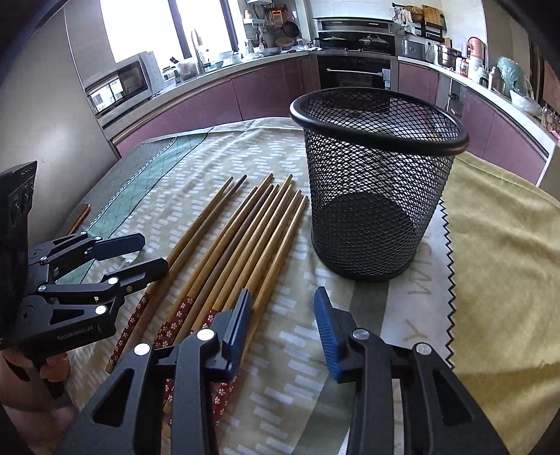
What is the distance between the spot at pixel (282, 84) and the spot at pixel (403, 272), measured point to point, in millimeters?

~1799 mm

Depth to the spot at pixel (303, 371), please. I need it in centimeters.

~10.3 cm

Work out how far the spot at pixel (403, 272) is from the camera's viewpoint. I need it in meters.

~0.128 m

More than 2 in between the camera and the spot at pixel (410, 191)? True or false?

true

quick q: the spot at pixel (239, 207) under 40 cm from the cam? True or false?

true

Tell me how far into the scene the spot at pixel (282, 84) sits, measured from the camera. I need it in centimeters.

~138.2 cm

